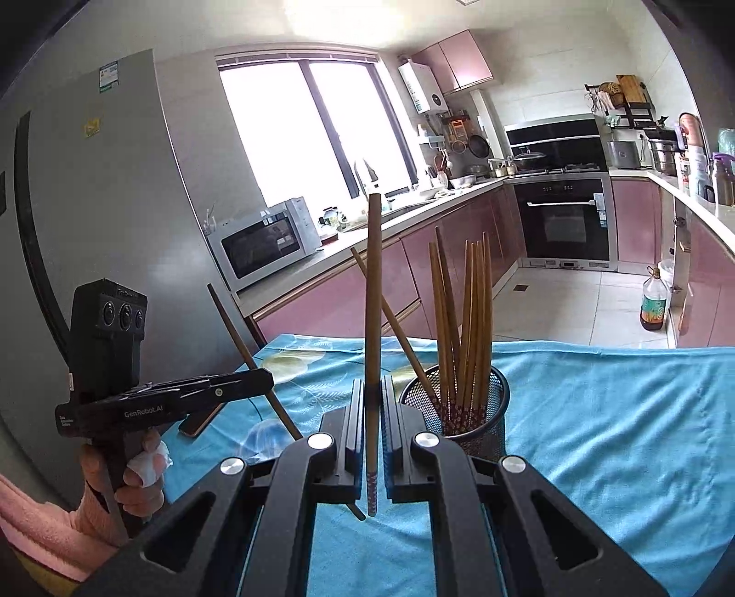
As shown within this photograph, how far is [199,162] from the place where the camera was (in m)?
1.04

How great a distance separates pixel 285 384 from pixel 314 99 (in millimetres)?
1952

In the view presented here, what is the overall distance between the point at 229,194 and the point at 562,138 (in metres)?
2.47

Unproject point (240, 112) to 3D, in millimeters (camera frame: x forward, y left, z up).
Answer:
(1204, 761, 1212)

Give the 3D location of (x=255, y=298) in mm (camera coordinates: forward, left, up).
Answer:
(823, 354, 61)

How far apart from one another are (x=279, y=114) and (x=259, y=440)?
6.003 feet

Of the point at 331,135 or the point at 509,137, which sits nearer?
the point at 331,135

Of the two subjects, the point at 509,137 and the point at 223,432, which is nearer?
the point at 223,432

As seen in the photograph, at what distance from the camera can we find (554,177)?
61.06 inches

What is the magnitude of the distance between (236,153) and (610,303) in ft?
7.74

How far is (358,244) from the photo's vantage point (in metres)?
1.05

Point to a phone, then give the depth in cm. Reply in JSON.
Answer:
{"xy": [200, 420], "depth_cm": 44.1}

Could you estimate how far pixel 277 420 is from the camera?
39.9cm

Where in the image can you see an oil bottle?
[652,301]

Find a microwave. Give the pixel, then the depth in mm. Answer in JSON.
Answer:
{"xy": [267, 241], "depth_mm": 996}

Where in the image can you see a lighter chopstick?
[373, 299]

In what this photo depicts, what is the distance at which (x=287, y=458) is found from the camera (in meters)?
0.07

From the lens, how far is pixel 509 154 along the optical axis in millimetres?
2069

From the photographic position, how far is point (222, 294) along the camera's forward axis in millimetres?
672

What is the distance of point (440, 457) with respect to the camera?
0.230 ft

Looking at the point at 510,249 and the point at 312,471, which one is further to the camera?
the point at 510,249
